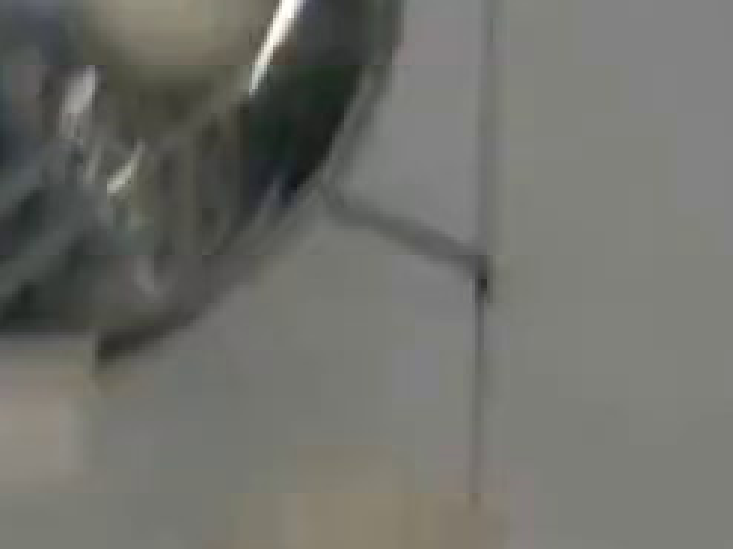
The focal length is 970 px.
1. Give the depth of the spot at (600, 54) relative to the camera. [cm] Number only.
68.7
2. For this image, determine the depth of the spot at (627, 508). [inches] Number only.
23.6
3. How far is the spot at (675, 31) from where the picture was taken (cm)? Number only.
72.6
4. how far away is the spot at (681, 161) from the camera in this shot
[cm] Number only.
69.8
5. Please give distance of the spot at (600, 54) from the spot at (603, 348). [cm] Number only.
20.4
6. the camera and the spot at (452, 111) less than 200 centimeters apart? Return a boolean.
true
